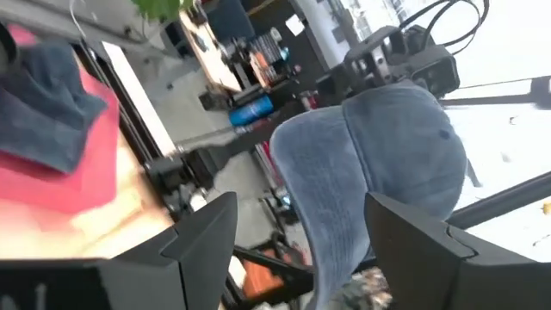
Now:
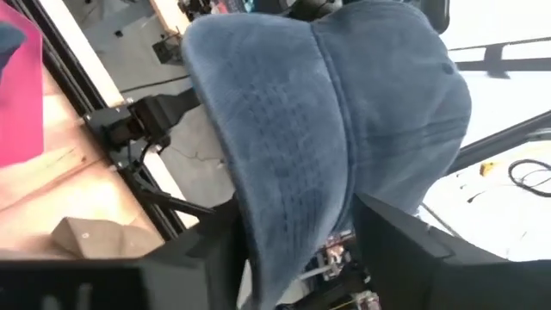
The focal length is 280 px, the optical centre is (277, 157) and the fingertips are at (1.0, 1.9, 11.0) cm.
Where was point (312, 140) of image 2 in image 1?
[344, 199]
